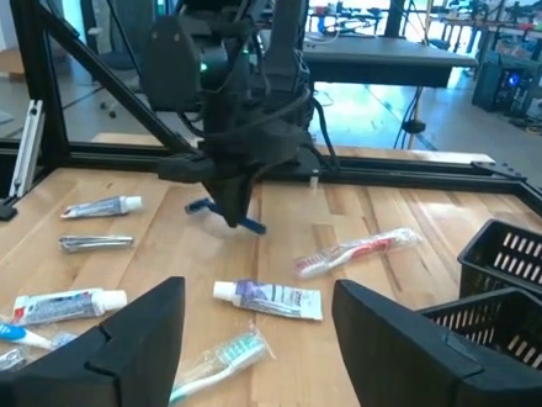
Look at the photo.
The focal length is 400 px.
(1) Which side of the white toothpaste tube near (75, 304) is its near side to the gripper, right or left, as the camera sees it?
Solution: Right.
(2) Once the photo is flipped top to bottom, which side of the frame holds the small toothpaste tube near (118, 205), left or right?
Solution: Left.
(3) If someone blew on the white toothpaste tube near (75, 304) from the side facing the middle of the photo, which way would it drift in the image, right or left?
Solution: Left.
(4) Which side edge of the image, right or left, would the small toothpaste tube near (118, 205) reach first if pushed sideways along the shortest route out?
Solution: Left.
